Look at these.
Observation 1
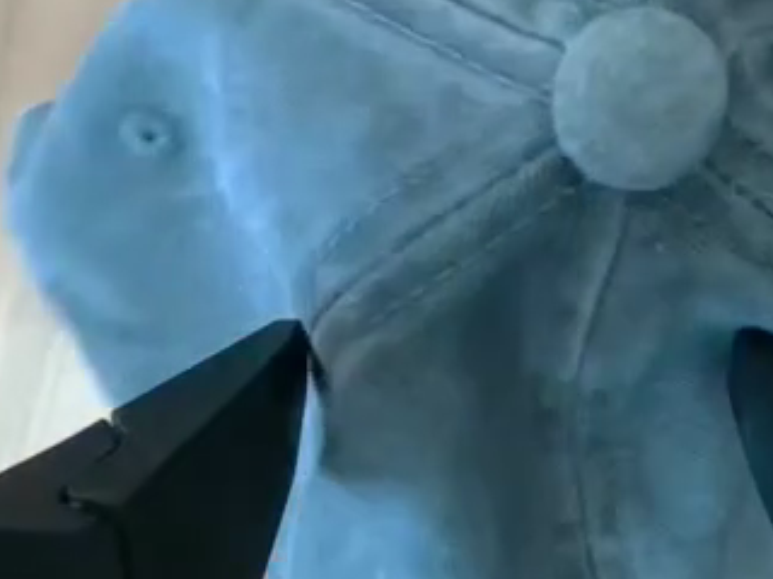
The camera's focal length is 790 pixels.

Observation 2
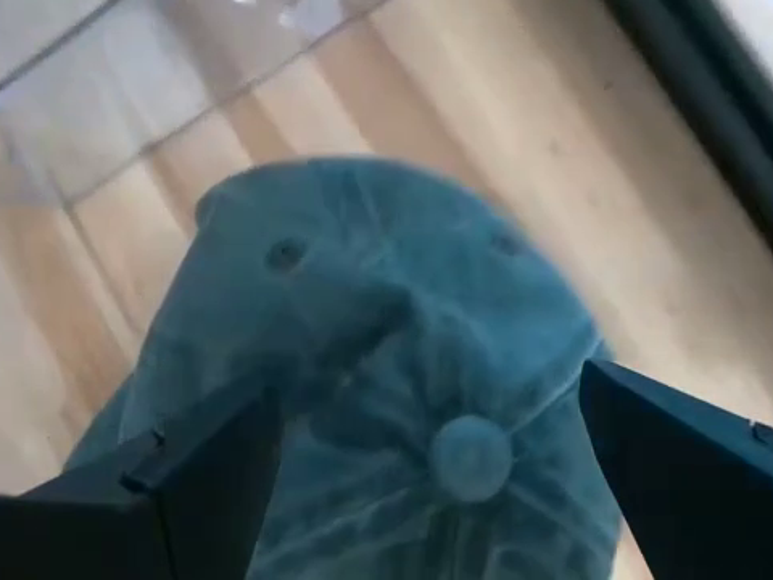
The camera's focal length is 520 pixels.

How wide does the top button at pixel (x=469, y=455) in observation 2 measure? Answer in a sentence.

Side to side, the width of the top button at pixel (x=469, y=455) in observation 2 is about 18 millimetres.

